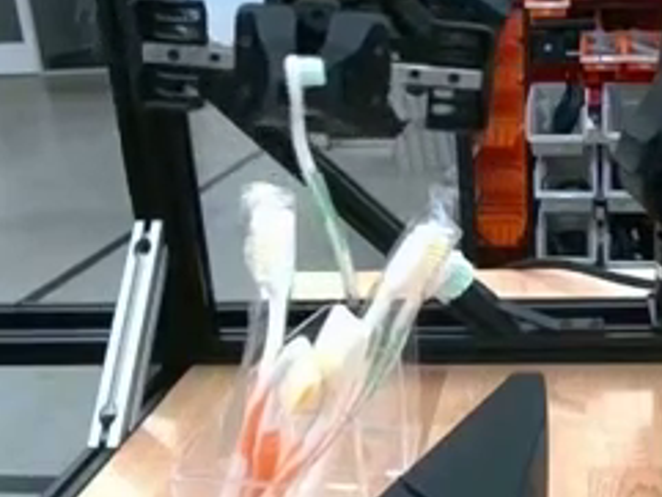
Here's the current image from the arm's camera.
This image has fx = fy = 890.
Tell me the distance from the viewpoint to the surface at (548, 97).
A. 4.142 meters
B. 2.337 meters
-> B. 2.337 meters
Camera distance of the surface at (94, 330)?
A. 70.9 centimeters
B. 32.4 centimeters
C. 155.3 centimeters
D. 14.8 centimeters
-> A. 70.9 centimeters
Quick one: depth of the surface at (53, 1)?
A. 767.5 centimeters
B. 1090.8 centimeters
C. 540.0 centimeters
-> C. 540.0 centimeters
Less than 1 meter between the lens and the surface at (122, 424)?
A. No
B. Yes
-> B. Yes
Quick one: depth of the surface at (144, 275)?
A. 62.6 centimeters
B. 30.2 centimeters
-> A. 62.6 centimeters
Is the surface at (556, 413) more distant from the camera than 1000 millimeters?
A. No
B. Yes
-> A. No
